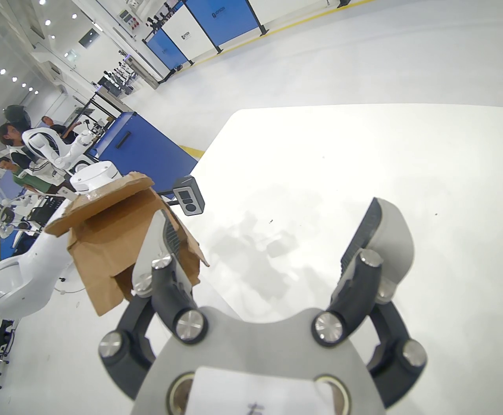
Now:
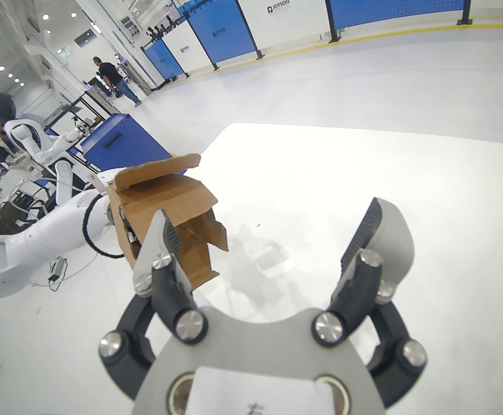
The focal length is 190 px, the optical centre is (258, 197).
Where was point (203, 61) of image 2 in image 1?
[206, 46]
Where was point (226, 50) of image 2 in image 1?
[228, 30]
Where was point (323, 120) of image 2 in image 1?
[336, 94]
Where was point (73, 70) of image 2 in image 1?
[81, 72]
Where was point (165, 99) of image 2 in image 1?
[172, 90]
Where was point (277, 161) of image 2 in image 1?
[284, 146]
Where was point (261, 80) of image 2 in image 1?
[267, 58]
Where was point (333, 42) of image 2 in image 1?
[342, 6]
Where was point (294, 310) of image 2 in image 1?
[305, 302]
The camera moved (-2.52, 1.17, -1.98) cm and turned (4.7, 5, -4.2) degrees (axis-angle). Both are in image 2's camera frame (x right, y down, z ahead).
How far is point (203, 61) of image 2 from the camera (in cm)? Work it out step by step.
Match in image 1: (206, 46)
Lens distortion: too large to triangulate
Depth ≈ 454.9 cm
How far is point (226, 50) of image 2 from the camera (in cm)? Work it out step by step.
Match in image 1: (228, 30)
Lens distortion: too large to triangulate
Depth ≈ 397.4 cm
